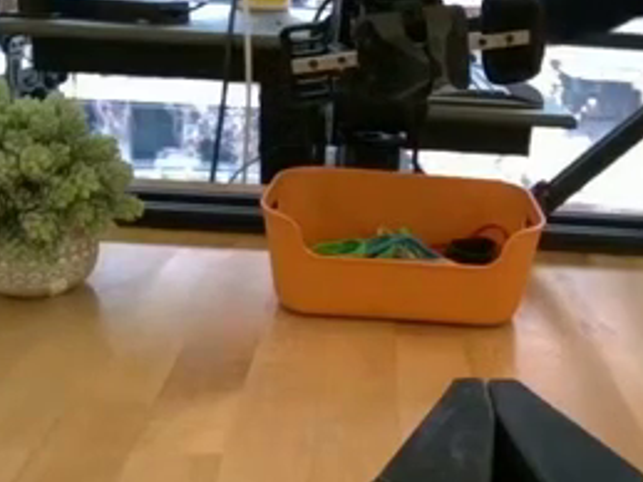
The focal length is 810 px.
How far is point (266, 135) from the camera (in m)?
1.107
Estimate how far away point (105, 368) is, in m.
0.492
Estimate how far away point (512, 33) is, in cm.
58.5
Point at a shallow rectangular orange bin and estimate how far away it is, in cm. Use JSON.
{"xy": [323, 204], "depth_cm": 68.2}
